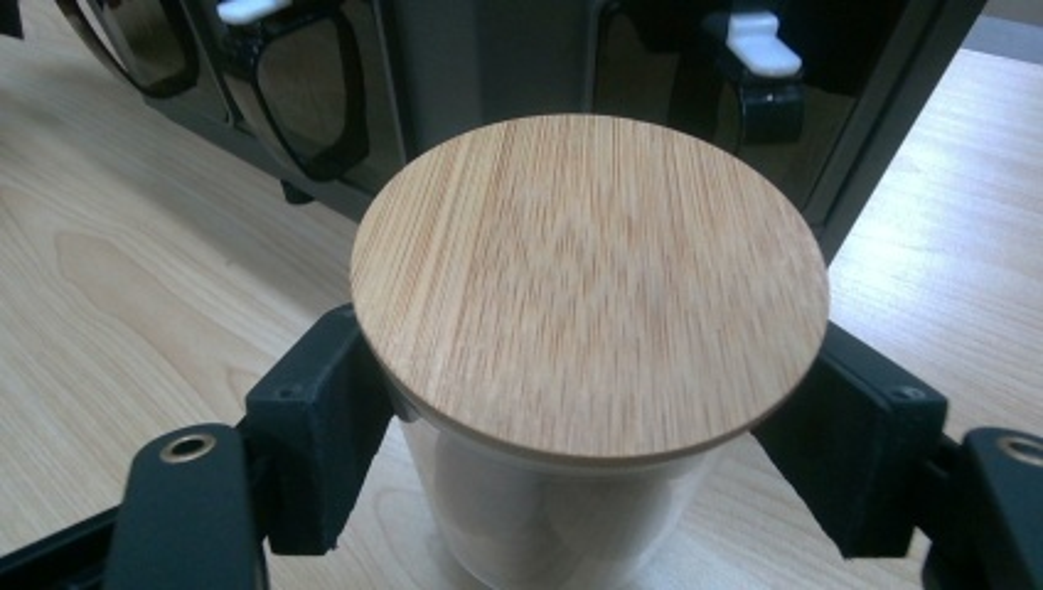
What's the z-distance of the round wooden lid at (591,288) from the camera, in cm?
Approximately 7cm.
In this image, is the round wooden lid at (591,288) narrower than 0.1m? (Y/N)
Y
